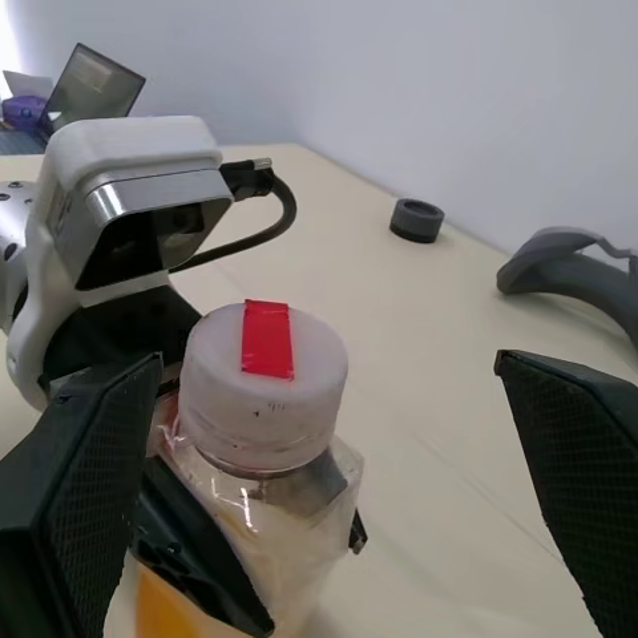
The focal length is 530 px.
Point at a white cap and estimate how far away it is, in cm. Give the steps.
Position in the image: (263, 423)
Opposite edges: (183, 369), (338, 405)
Size in pixels = √((338 − 183)² + (405 − 369)²) = 159 px
True size ≈ 3.7 cm
Depth = focal length × true size ÷ size in pixels = 530 × 3.7 ÷ 159 = 12.3 cm
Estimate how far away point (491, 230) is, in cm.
71.6
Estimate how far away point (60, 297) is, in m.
0.17
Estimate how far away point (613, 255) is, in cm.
53.5
